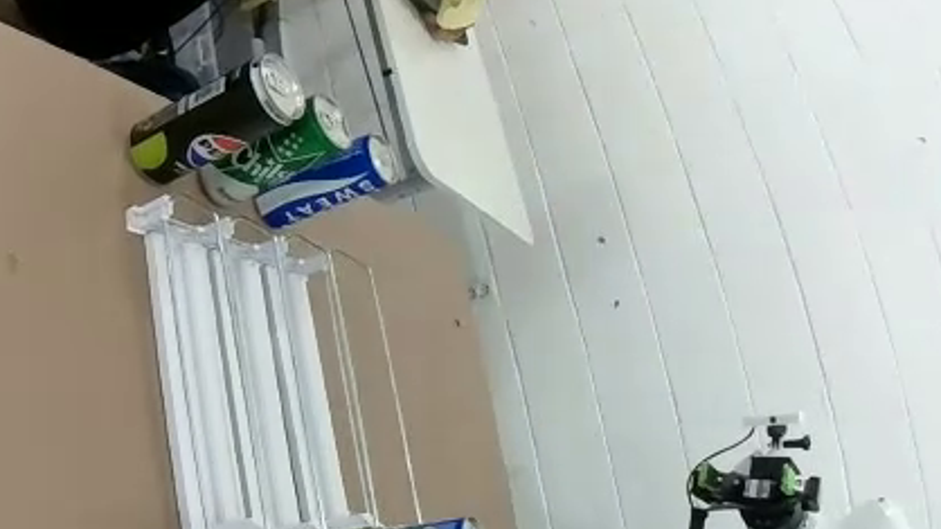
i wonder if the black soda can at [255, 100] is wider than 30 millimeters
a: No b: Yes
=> b
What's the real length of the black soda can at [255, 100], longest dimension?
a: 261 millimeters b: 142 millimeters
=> b
